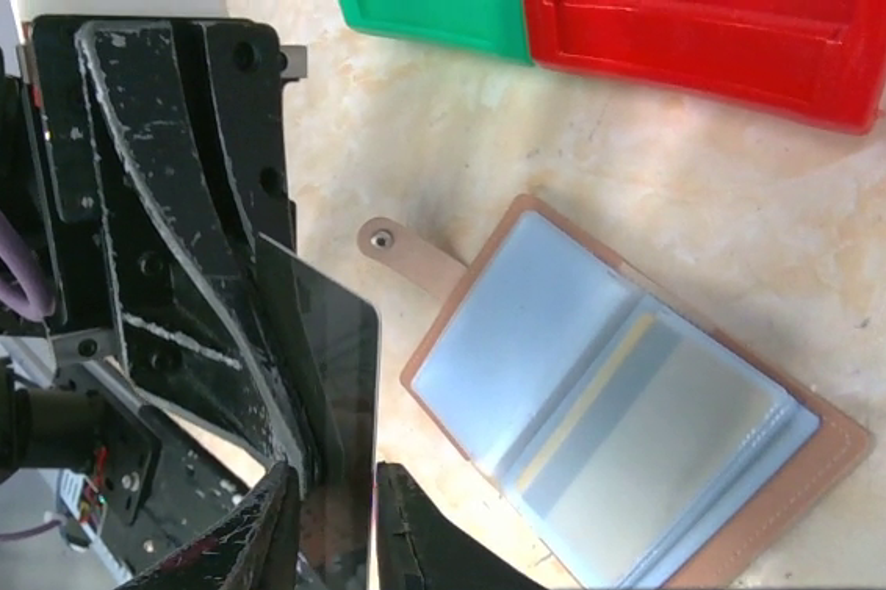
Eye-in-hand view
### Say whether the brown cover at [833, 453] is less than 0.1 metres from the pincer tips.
No

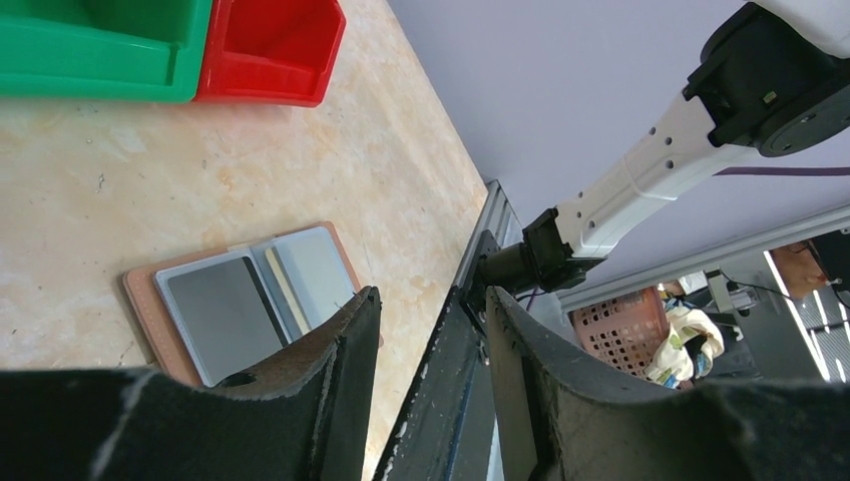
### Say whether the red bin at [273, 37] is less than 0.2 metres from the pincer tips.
No

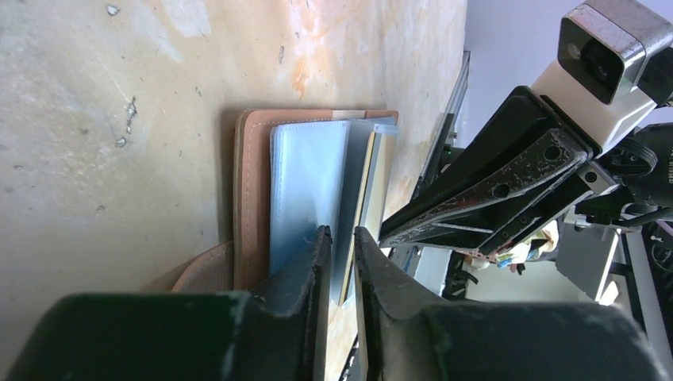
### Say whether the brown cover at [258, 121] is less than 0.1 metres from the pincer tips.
Yes

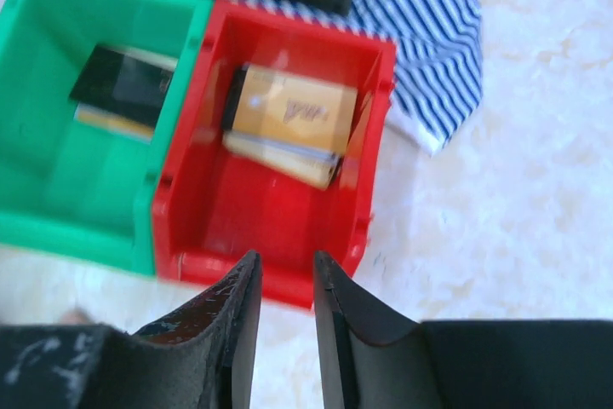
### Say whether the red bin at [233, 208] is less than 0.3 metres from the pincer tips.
Yes

